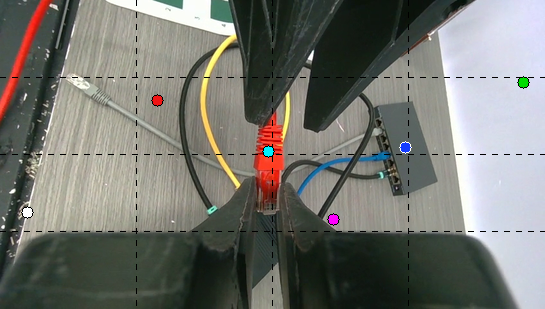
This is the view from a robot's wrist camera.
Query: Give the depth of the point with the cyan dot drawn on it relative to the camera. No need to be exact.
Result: Roughly 5 inches from the viewpoint.
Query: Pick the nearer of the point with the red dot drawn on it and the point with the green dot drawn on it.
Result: It looks like the point with the red dot drawn on it is nearer.
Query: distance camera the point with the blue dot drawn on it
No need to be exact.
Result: Depth: 19 inches.
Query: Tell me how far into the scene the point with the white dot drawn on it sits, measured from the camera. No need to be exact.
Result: That's 10 inches.
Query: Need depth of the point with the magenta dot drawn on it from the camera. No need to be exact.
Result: The depth is 16 inches.
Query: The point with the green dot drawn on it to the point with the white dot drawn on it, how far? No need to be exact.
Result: It's about 31 inches.
